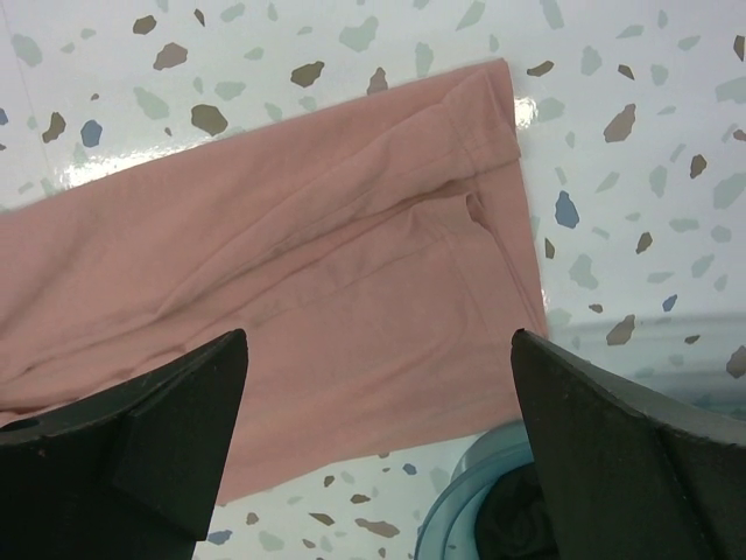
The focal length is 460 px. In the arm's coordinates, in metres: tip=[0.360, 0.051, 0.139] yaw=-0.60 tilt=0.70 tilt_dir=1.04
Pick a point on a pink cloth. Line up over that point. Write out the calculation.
Pink cloth: pixel (304, 303)
Spot straight below the gripper: (394, 278)
Gap right in the image ≈ -0.054 m
Gap up in the image ≈ -0.016 m
Image right, in the arm's axes = (cos(yaw), sin(yaw)) = (cos(-0.60), sin(-0.60)) = (0.825, -0.565)
Image up, in the arm's axes = (-sin(yaw), cos(yaw)) = (0.565, 0.825)
Move = gap right * image right + gap up * image up = -0.054 * (0.825, -0.565) + (-0.016) * (0.565, 0.825) = (-0.054, 0.017) m
Target = tip + move = (0.360, 0.051) + (-0.054, 0.017) = (0.306, 0.068) m
Distance to move = sqrt((-0.054)^2 + 0.017^2) = 0.057 m
Lined up before the move (within 0.02 m)? 0.057 >= 0.02, so no
